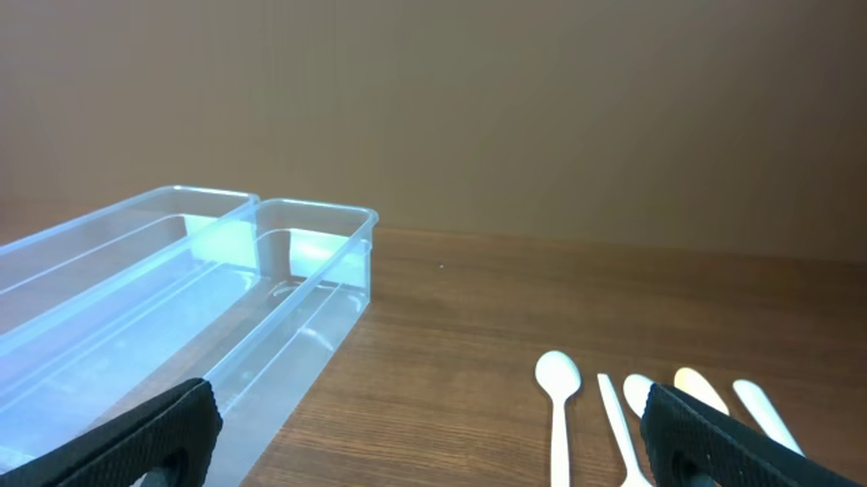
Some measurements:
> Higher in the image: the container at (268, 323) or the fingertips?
In the image, the container at (268, 323) appears higher than the fingertips.
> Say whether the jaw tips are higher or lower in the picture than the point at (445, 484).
In the picture, the jaw tips appear higher than the point at (445, 484).
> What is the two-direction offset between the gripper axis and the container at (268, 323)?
Go 0.101 meters left and 0.088 meters down.
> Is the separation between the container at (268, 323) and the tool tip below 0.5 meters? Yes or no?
yes
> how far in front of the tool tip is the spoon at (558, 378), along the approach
Still 0.212 meters.
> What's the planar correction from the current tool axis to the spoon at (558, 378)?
It's 0.106 meters right and 0.182 meters down.
